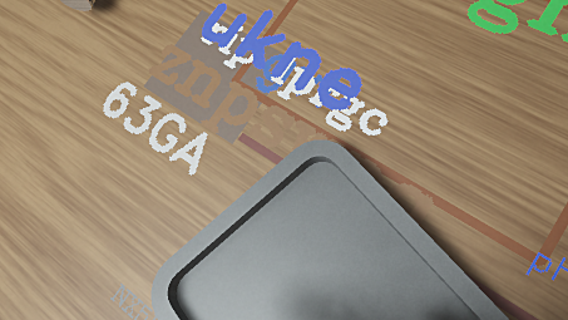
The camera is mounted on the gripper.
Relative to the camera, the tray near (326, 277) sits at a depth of 19.1 cm.
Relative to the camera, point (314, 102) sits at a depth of 21.7 cm.
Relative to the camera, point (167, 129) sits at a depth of 23.0 cm.
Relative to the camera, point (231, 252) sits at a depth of 20.3 cm.
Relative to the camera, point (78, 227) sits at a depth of 22.6 cm.
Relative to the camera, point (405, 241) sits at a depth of 18.8 cm.
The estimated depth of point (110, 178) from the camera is 22.9 cm.
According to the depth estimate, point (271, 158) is 21.4 cm from the camera.
